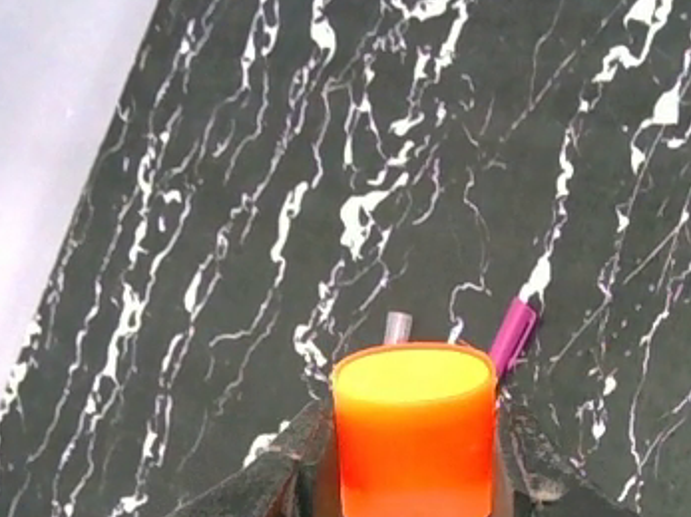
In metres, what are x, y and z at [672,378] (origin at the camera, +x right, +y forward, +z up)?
(0.152, 0.383, -0.056)

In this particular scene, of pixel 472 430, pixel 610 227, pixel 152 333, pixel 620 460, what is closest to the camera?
pixel 472 430

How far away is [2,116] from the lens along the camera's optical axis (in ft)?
2.198

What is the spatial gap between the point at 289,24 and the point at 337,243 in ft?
0.564

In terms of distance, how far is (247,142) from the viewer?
593mm

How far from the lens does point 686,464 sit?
367 millimetres

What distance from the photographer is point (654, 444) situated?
0.378 metres

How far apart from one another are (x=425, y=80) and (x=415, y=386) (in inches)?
16.03

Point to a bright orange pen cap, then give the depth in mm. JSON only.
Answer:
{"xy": [411, 440], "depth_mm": 135}

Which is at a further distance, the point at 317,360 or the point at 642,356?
the point at 317,360

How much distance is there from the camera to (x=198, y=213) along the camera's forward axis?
0.600 metres

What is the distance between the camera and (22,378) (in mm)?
654

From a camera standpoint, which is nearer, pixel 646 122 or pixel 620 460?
pixel 620 460

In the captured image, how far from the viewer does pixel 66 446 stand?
1.988 feet

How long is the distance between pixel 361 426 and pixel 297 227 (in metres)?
0.411

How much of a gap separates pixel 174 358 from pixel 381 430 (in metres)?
0.453

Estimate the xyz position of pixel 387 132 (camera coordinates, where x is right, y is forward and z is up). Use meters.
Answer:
(0.027, 0.526, 0.075)

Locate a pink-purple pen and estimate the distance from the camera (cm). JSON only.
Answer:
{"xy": [510, 333], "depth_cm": 42.9}

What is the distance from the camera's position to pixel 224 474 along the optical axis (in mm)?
520
